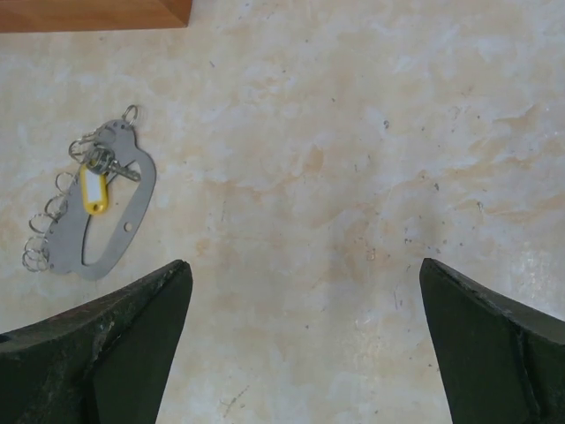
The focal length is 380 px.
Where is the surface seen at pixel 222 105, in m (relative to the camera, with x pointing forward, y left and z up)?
(0.317, 0.048, 0.087)

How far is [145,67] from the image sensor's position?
35.2 centimetres

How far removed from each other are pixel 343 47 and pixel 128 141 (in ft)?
0.664

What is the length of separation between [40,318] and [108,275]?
87 mm

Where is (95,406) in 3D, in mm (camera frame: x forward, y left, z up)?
(86, 40, -42)

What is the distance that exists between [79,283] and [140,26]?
0.774 feet

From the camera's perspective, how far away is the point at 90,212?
13.93 inches

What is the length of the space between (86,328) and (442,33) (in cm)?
27.4

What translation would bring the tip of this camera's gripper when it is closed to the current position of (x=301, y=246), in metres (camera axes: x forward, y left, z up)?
(0.130, -0.005, -0.004)

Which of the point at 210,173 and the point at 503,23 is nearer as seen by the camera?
the point at 503,23

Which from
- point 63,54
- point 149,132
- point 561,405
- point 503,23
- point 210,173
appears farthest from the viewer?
point 63,54

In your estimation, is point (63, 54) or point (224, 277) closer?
point (224, 277)

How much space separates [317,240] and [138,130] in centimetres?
19.2

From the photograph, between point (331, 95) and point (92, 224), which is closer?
point (331, 95)

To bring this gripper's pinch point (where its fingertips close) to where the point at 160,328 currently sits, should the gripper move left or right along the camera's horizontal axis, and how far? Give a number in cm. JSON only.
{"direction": "left", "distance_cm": 4.6}

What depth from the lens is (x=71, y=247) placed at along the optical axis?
0.361m

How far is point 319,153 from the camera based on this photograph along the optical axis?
0.921 feet

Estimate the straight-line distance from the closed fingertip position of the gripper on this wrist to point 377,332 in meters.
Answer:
0.131

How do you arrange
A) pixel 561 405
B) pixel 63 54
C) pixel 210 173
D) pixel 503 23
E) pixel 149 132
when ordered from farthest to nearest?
pixel 63 54
pixel 149 132
pixel 210 173
pixel 503 23
pixel 561 405

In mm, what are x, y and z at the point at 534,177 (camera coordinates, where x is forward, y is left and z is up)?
(225, -158, 21)

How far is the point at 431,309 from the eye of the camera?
0.132m

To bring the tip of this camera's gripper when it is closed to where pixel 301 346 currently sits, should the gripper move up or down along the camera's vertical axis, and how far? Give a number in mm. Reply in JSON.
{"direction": "down", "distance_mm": 74}

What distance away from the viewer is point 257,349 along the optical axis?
0.929 ft

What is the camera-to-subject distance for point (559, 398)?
0.062 m

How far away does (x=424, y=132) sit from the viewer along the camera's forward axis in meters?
0.254

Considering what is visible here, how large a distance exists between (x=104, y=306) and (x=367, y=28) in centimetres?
26.2

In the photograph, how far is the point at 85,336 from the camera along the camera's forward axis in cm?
8.2
